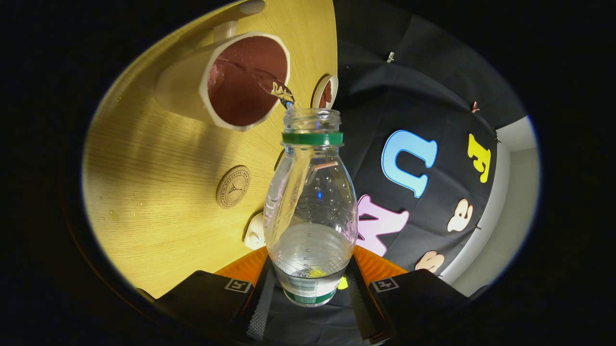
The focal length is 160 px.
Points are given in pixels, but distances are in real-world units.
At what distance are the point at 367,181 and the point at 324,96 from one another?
44.7cm

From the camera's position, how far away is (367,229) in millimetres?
671

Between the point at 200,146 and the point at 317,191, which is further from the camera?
the point at 200,146

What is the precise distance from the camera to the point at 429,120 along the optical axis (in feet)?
2.12

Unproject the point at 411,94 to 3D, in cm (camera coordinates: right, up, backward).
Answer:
(58.5, 57.4, -65.7)

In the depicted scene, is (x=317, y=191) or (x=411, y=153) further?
(x=411, y=153)

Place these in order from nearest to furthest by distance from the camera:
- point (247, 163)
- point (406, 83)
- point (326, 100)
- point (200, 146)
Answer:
point (200, 146), point (247, 163), point (326, 100), point (406, 83)

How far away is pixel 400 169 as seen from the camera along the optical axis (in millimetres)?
661

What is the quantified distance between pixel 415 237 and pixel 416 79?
1060mm

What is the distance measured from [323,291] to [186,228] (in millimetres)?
217

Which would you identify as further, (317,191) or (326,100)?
(326,100)

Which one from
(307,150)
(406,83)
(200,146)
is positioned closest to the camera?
(307,150)

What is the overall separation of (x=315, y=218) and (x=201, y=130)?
0.19m

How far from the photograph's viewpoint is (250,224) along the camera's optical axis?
0.36 meters

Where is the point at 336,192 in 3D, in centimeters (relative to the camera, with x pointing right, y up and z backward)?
(1.3, -0.8, -8.4)

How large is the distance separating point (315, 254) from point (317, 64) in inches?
19.40

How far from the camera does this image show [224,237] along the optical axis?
0.29 m

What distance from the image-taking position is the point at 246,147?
0.27 m

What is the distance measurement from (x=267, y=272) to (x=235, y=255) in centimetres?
39.4

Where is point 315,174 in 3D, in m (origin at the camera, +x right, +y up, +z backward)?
(0.002, 0.003, -0.082)

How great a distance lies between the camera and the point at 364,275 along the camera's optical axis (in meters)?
0.08

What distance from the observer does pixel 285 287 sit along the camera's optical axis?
106 mm

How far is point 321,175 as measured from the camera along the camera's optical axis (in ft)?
0.27
